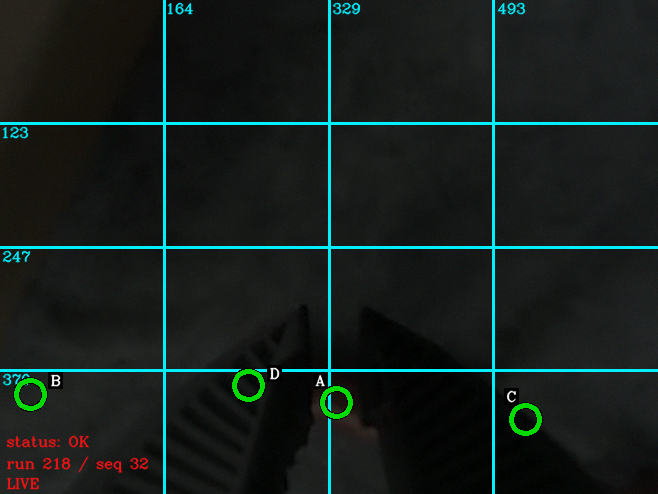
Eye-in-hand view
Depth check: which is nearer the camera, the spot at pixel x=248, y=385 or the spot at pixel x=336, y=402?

The spot at pixel x=248, y=385.

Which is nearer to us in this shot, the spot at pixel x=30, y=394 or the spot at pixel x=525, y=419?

The spot at pixel x=525, y=419.

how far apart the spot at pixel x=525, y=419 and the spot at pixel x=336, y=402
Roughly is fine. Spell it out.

Four centimetres.

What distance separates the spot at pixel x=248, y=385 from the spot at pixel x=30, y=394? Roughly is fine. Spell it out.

Six centimetres.

